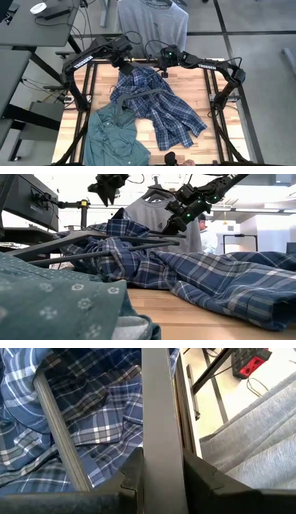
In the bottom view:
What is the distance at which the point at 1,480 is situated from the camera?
20.4 cm

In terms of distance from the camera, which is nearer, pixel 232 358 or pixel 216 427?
pixel 216 427

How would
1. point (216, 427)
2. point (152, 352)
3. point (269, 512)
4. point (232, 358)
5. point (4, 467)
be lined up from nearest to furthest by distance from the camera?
point (269, 512) < point (152, 352) < point (4, 467) < point (216, 427) < point (232, 358)

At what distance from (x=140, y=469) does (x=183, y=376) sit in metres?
0.400

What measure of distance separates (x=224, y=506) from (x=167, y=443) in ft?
0.145

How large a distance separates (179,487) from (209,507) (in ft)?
0.073

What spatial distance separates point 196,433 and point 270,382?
102.14 inches

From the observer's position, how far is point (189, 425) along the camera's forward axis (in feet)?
1.218

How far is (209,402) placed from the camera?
5.447 ft

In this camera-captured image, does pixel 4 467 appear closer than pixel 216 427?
Yes

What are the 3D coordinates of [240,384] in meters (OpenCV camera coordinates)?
(1.100, -0.557, 2.041)

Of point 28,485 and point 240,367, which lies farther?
point 240,367

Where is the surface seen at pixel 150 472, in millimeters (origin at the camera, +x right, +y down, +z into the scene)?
(1, 21, 89)

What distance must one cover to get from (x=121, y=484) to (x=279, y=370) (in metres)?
3.388

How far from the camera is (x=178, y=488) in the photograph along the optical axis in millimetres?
85

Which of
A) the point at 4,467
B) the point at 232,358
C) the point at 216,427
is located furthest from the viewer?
the point at 232,358

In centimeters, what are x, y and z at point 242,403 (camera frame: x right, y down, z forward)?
(102.4, -30.0, 186.4)

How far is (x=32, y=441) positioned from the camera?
22.6 centimetres

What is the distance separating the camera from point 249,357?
1832 millimetres

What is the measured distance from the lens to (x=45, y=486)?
22.2 centimetres

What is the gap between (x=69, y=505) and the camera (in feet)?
0.117

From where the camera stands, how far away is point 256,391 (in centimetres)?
208.9
